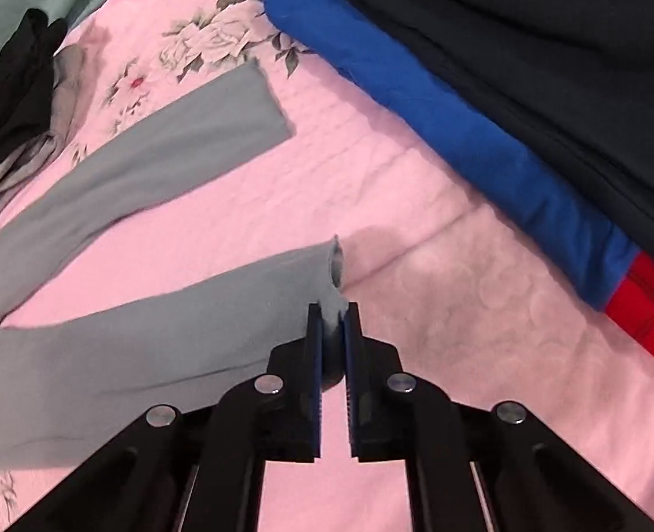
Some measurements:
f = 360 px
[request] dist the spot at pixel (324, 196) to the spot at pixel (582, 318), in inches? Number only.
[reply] 6.8
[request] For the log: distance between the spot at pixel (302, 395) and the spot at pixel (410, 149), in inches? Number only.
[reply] 7.5
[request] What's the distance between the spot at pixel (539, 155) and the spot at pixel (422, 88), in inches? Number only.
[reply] 3.8
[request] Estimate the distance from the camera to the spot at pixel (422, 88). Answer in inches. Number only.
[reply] 8.8
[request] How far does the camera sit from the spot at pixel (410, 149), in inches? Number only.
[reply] 8.7
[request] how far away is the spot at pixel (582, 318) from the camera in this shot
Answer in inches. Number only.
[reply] 6.1
